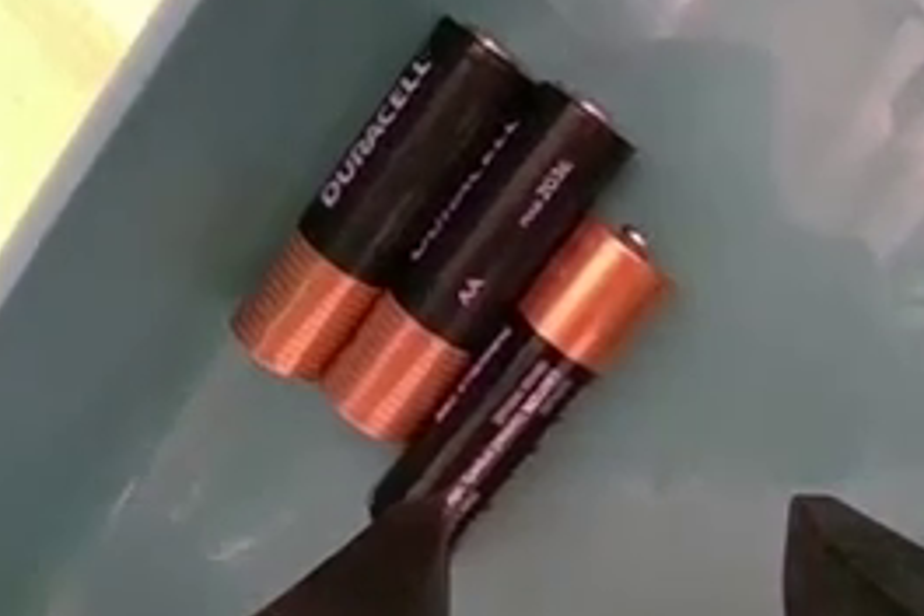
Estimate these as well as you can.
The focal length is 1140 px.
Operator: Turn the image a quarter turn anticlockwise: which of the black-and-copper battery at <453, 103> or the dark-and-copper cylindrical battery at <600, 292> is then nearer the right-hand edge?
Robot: the dark-and-copper cylindrical battery
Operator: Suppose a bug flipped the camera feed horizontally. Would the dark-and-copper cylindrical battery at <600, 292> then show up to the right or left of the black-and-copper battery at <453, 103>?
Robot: left
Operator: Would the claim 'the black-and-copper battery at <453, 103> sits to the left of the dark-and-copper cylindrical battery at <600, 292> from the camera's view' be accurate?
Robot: yes
